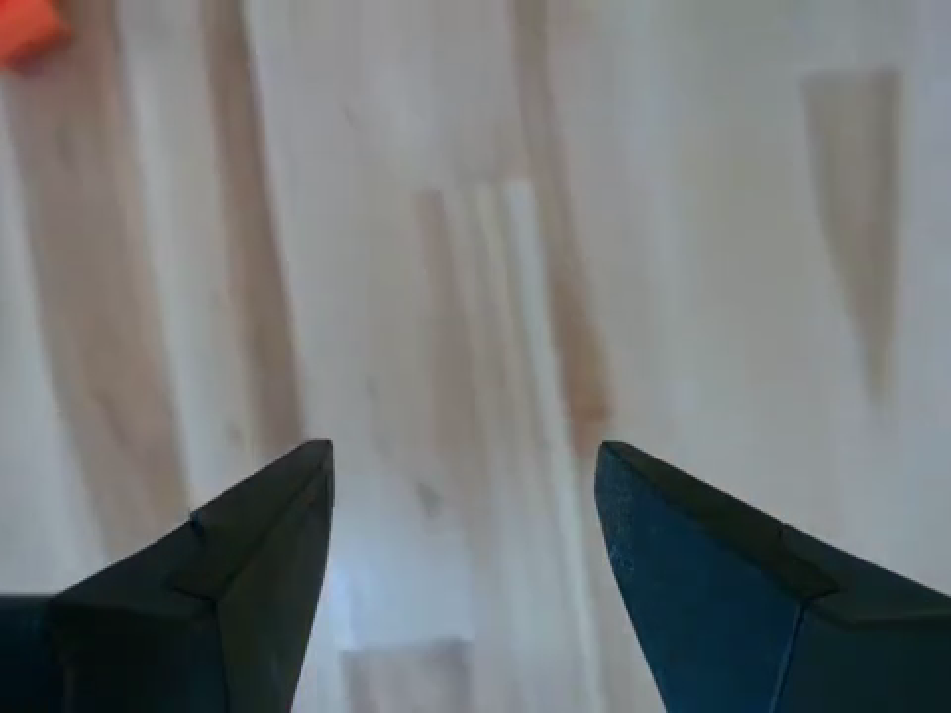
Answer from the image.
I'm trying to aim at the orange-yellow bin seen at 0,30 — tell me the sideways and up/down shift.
14.4 cm left / 8.6 cm up
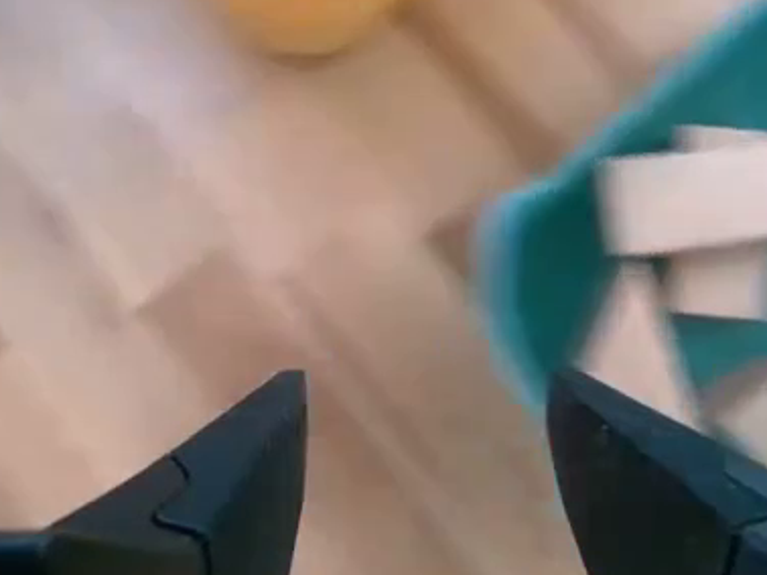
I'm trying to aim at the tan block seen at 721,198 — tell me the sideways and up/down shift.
9.4 cm right / 1.2 cm up
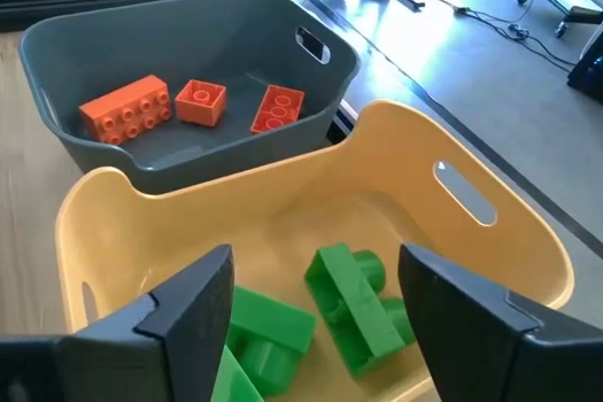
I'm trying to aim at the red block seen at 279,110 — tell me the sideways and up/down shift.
1.5 cm left / 1.5 cm up
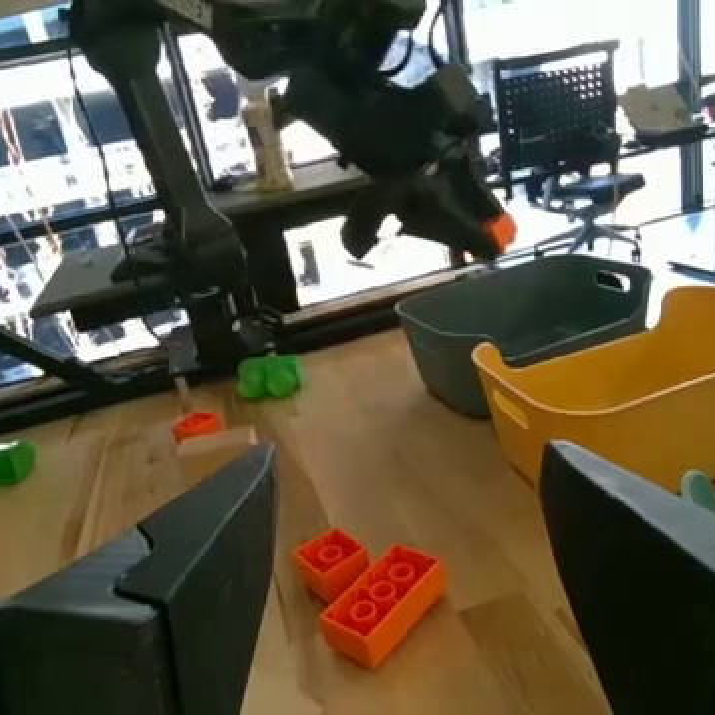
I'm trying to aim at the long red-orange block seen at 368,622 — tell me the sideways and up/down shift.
0.5 cm left / 17.4 cm down
